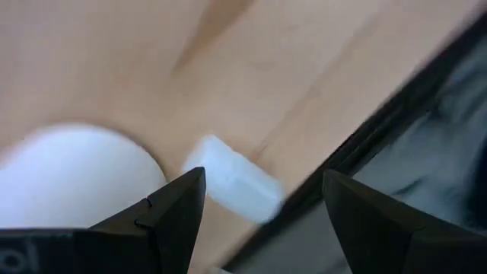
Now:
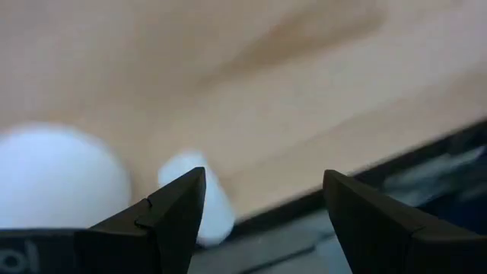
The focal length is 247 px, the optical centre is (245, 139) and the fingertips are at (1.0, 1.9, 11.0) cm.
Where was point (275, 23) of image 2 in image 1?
out of view
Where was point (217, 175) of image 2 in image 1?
[244, 154]
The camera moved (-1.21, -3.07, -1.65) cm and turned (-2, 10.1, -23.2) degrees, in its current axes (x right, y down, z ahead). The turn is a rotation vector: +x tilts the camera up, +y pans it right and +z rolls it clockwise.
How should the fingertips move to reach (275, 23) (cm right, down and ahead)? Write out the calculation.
In image 1: out of view, so can't triangulate
Estimated depth: about 13.6 cm
Right of the camera = (x - centre x) * depth / focal length = (275 - 245) * 13.6 / 247 = 1.7 cm
Down from the camera = (y - centre y) * depth / focal length = (23 - 139) * 13.6 / 247 = -6.4 cm
Offset = (right, down, depth) - fingertips = (1.7, -6.4, 13.6) - (1.0, 1.9, 11.0) = (0.7, -8.3, 2.6) cm
Between the fingers? no
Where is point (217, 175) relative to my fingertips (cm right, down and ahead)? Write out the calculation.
In image 1: (244, 154)
Lens distortion: small
Corrected for the turn = (244, 154) rotated by (2, -10.1, 23.2) degrees = (197, 135)
Shift in y = 135 - 175 = -40 px
Pixels from centre = 135 - 139 = -4 px
Depth = (focal length * move down - pixels from centre * move ahead) / shift = (247 * (-3.07) - (-4) * (-1.65)) / (-40) = (-758.29 - 6.6) / (-40) = -764.89 / (-40) = 19.1 cm
Right of the camera = (x - centre x) * depth / focal length = (217 - 245) * 19.1 / 247 = -2.2 cm
Down from the camera = (y - centre y) * depth / focal length = (175 - 139) * 19.1 / 247 = 2.8 cm
Offset = (right, down, depth) - fingertips = (-2.2, 2.8, 19.1) - (1.0, 1.9, 11.0) = (-3.2, 0.9, 8.1) cm
Between the fingers? no
